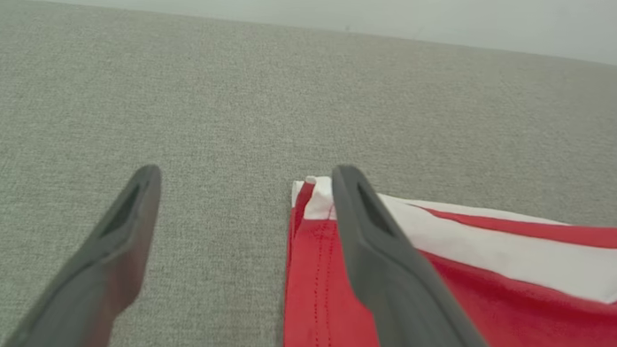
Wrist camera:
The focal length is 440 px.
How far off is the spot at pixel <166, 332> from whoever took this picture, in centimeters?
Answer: 17.6
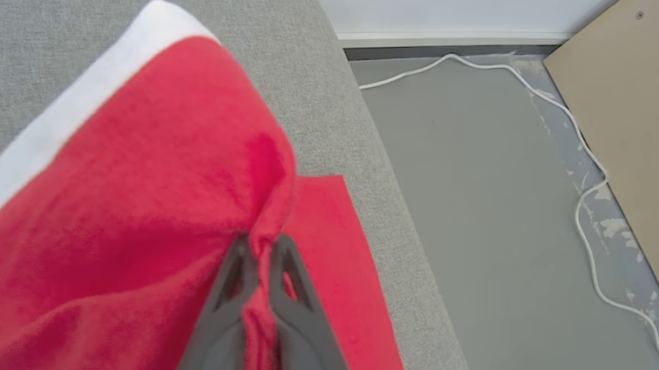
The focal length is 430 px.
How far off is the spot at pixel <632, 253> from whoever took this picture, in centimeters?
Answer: 80.8
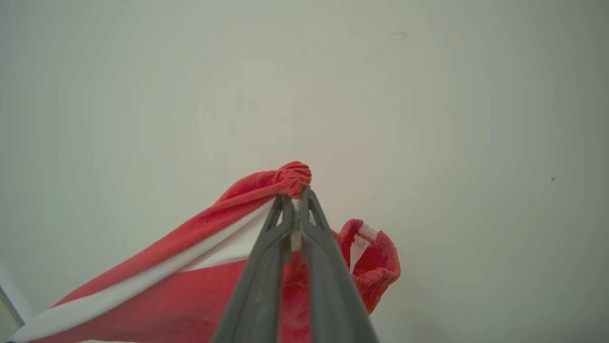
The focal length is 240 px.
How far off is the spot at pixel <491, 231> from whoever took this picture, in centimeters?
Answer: 39.1
